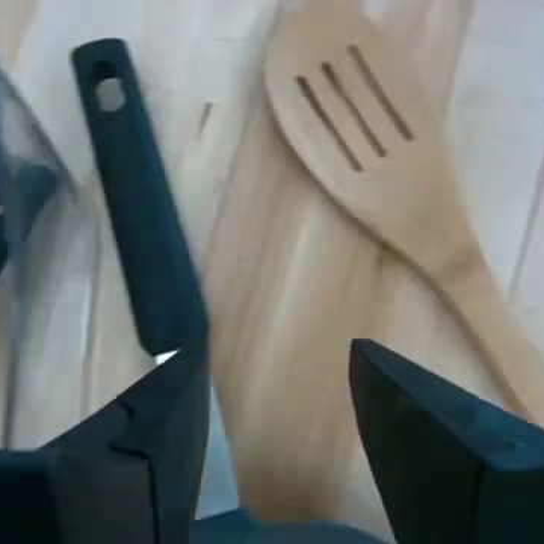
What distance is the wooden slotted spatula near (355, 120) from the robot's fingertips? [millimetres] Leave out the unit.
123
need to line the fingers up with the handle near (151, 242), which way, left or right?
left
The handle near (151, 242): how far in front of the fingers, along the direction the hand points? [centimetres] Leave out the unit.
7.5
